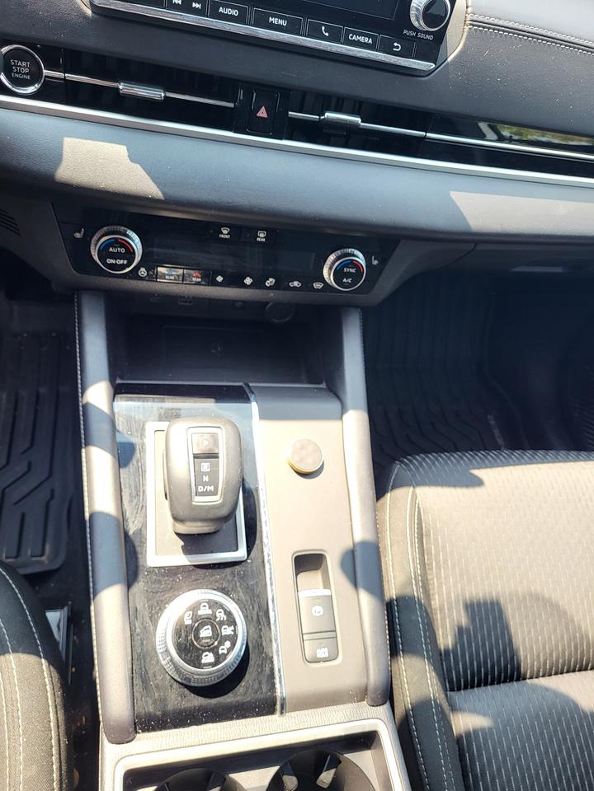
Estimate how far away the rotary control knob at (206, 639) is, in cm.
47.1
